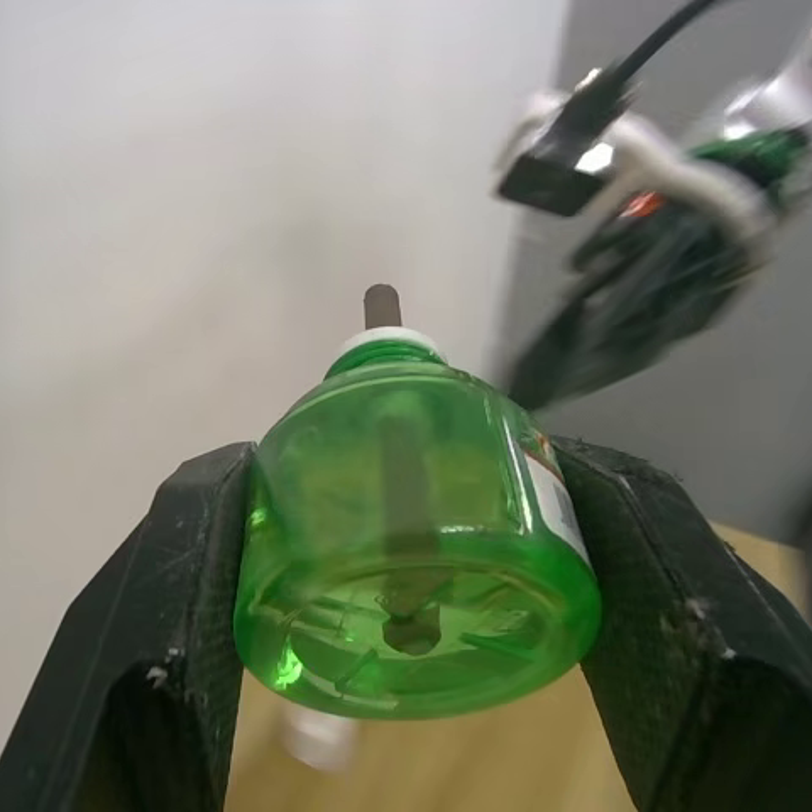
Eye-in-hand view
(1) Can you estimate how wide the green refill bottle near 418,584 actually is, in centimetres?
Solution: Roughly 4.6cm
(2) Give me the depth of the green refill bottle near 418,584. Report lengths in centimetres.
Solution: Roughly 7.4cm
